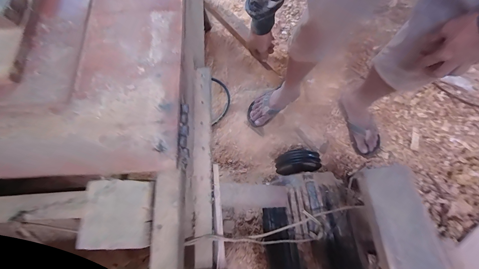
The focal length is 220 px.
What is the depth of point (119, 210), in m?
0.335
